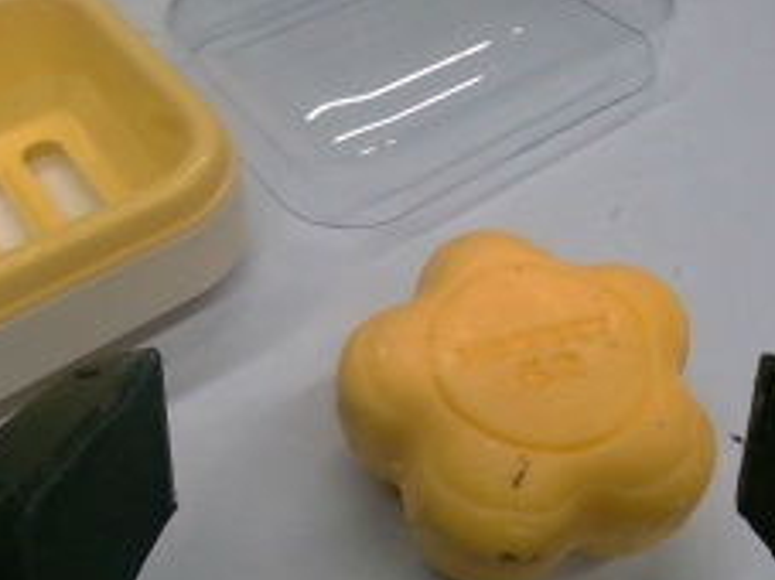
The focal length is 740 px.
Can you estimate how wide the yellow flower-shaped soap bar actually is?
2.3 inches

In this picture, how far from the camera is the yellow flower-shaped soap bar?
4.6 inches

